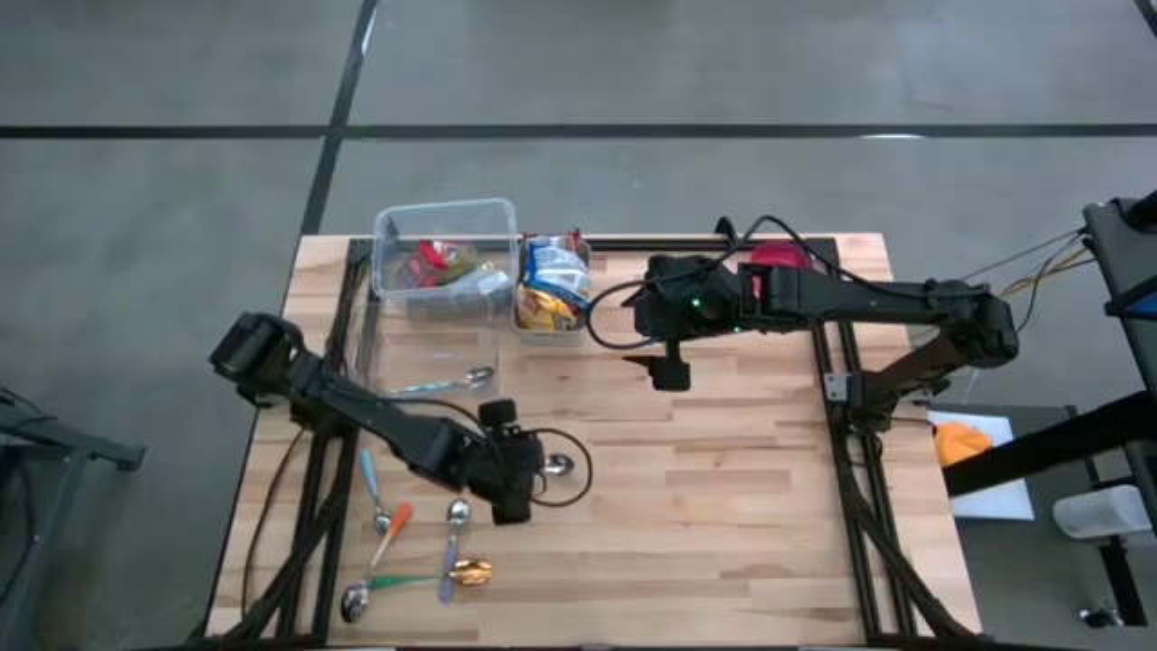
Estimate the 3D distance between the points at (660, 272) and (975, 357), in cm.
38.6
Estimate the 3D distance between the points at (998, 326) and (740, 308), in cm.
30.0
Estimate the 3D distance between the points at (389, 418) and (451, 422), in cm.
8.4
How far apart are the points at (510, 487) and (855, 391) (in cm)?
55.7
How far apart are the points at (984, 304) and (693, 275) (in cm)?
35.2
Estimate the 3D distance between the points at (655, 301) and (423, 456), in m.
0.35
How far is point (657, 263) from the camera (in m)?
0.79
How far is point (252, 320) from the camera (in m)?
0.67
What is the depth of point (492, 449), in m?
0.83
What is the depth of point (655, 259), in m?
0.80
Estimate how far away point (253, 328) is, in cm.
67.2
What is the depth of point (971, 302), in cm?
63.4
